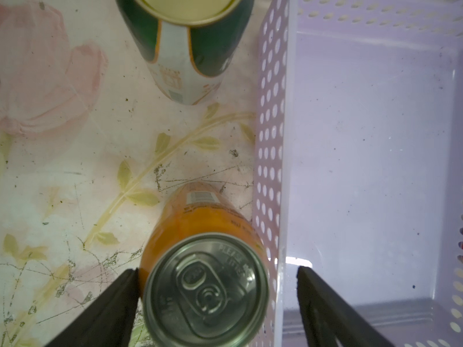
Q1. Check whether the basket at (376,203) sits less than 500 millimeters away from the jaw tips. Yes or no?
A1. Yes.

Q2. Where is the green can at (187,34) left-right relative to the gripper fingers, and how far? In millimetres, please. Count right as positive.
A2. -12

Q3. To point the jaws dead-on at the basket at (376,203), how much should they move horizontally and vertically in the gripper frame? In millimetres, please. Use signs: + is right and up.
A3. [+180, -44]

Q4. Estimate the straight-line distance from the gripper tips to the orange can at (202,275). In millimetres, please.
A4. 18

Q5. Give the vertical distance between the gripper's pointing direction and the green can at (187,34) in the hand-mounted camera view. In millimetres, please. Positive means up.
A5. +98

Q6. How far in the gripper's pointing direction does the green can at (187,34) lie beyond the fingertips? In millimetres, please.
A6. 33

